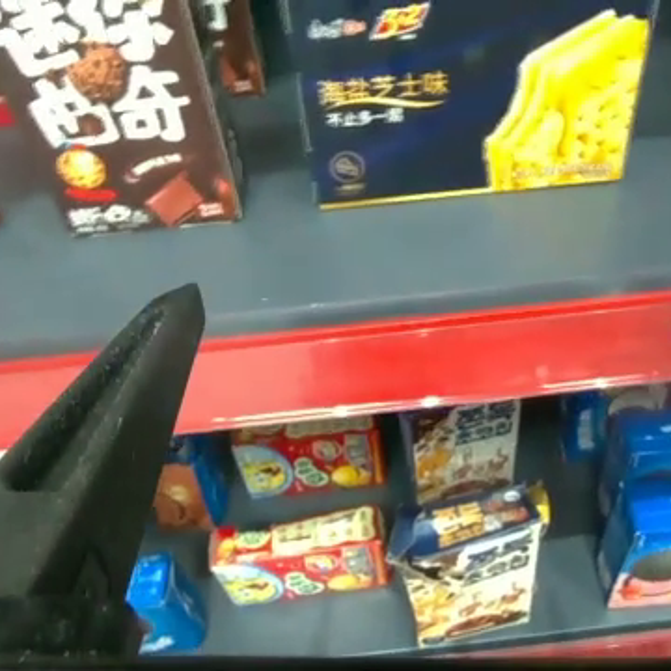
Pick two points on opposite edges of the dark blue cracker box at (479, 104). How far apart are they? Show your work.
True size: about 15.2 cm
Endpoints: (302, 104), (636, 104)
Size in the image = 636 - 302 = 334 px
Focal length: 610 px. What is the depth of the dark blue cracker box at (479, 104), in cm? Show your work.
Depth = focal length * true size / size in the image = 610 * 15.2 / 334 = 27.8 cm
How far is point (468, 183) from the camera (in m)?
0.302
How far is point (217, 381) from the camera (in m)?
0.242
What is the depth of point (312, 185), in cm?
31.2
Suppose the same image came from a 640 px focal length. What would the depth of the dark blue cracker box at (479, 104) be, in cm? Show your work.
Depth = focal length * true size / size in the image = 640 * 15.2 / 334 = 29.1 cm
